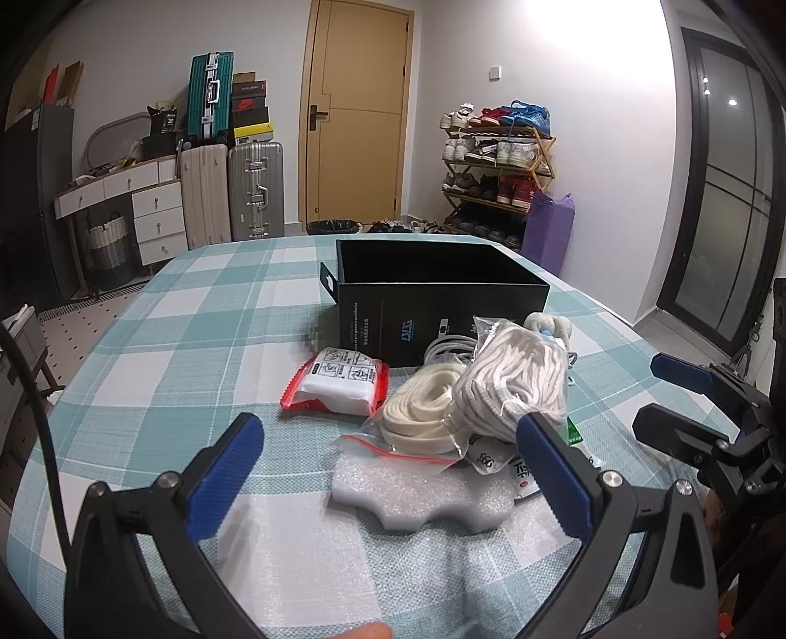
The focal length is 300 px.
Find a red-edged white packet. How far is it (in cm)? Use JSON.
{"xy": [339, 381], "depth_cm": 19.2}
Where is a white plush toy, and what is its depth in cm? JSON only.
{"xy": [548, 325], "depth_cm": 23.0}
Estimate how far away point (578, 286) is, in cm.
138.0
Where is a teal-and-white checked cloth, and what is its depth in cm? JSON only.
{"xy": [197, 344], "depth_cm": 24.8}
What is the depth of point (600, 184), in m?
1.087
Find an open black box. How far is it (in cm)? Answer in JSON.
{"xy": [442, 295], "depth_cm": 21.9}
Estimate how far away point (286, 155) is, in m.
1.966
